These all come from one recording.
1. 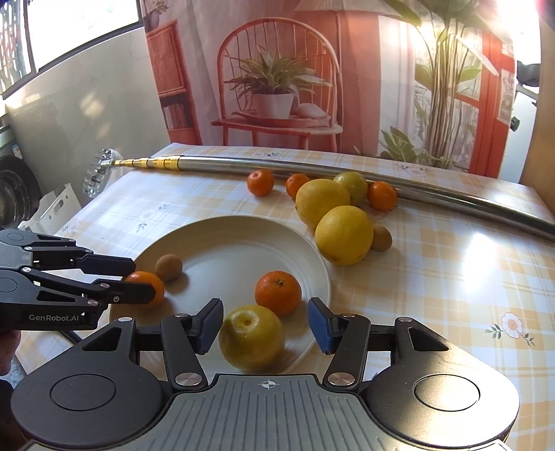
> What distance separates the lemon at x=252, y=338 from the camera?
15.3 centimetres
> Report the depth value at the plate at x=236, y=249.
27.3 centimetres
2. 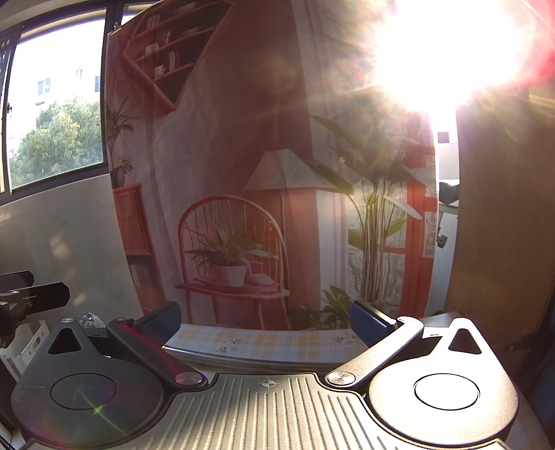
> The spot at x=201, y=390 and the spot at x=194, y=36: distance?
101.1 centimetres
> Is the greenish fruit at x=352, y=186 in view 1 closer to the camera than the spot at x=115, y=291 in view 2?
Yes
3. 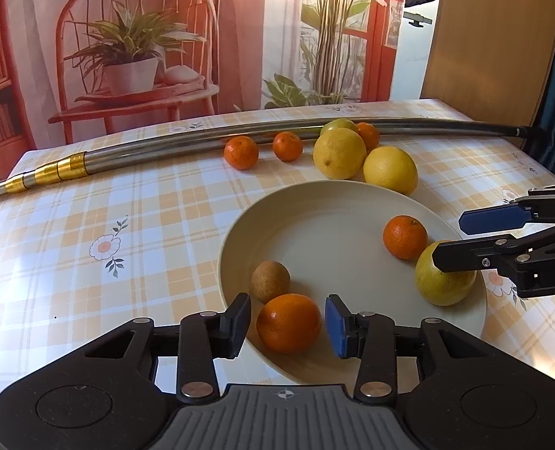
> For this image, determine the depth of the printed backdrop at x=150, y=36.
56.0 centimetres
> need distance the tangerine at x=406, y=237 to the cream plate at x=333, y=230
6.3 centimetres
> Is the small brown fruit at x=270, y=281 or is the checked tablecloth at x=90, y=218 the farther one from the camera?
The checked tablecloth
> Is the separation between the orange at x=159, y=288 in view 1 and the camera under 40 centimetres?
Yes
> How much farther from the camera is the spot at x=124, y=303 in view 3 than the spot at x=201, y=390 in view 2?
14.3 centimetres
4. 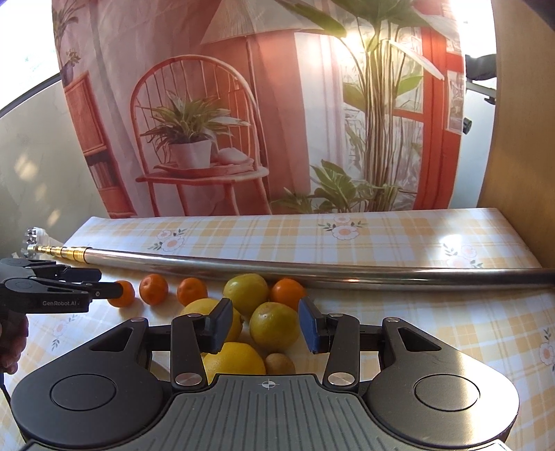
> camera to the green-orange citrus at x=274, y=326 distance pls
21.0 centimetres
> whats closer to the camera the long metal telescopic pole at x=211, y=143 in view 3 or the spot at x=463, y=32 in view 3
The long metal telescopic pole at x=211, y=143 in view 3
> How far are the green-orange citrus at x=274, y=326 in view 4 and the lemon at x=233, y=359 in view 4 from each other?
4.7 centimetres
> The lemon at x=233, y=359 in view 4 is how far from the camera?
18.1 centimetres
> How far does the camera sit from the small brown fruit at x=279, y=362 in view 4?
19.9 centimetres
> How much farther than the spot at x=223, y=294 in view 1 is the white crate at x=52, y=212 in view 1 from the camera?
62.3 centimetres
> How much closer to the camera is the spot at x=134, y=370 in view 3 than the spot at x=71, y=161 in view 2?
106.4 centimetres
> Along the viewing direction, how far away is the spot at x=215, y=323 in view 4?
10.2 centimetres
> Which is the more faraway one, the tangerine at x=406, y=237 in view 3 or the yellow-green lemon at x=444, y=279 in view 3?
The tangerine
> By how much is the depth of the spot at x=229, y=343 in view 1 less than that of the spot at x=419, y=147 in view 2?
46.9 centimetres
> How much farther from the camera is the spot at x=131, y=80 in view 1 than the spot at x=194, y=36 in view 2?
27.3 centimetres
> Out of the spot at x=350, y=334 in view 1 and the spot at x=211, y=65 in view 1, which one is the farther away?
The spot at x=211, y=65 in view 1
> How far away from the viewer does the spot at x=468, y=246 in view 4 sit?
28.9 centimetres
